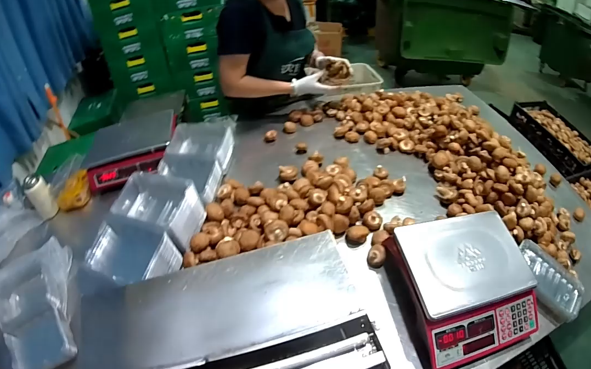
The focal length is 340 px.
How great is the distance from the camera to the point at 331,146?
106.9 cm

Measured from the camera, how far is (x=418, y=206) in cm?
87.3

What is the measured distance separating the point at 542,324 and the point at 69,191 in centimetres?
135.9

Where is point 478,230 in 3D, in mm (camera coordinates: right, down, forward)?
(411, 87, 674)

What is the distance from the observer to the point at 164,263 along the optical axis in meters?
0.638

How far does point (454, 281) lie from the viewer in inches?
23.45

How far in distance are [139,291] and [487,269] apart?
2.232ft

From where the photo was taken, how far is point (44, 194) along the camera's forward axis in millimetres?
836

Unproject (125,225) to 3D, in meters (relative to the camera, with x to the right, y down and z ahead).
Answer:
(-0.364, 0.078, 0.656)

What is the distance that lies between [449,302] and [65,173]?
106.0 centimetres

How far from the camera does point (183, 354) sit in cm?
45.9

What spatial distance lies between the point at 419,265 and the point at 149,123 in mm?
911

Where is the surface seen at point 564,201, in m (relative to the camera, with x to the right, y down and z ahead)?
(0.912, 0.006, 0.877)

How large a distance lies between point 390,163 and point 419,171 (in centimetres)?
8.9

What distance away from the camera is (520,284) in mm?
576

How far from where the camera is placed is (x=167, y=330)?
0.480 meters

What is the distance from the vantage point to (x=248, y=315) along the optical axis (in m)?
0.511
